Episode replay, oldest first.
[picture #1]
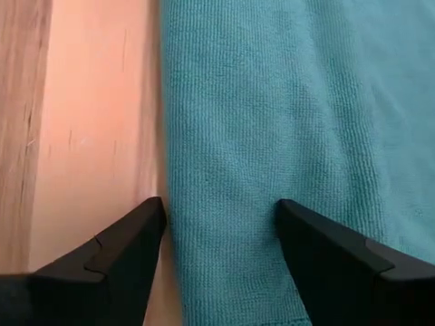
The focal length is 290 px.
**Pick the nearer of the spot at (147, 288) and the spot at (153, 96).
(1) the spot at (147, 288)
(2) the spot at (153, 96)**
1

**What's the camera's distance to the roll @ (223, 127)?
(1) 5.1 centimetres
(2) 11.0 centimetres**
2

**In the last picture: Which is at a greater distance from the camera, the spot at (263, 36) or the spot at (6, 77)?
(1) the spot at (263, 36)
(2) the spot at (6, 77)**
1

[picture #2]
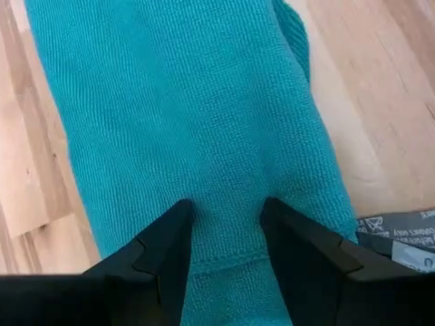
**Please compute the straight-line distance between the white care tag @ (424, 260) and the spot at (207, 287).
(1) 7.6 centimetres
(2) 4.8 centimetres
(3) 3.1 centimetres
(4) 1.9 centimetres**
1

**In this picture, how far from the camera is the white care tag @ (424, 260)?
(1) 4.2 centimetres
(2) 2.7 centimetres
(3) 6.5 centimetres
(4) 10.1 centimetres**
4

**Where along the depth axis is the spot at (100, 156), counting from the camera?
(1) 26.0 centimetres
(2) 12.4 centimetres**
2

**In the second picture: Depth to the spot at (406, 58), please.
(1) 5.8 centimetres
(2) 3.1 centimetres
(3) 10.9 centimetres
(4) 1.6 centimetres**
3

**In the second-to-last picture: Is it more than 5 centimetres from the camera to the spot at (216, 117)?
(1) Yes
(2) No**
1

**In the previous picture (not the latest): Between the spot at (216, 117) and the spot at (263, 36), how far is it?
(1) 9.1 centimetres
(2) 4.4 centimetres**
2

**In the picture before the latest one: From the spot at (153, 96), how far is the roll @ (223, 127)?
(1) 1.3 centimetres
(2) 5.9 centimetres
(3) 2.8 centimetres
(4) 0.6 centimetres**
3

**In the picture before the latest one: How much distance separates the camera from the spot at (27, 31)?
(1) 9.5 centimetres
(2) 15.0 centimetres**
1

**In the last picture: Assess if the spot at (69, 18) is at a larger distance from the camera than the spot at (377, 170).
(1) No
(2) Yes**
2

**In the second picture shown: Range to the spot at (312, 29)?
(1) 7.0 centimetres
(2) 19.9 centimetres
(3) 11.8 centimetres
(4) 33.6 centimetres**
3

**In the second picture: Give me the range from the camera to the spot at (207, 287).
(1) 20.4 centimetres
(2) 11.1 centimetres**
2

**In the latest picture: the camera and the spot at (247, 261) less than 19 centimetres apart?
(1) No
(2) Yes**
2

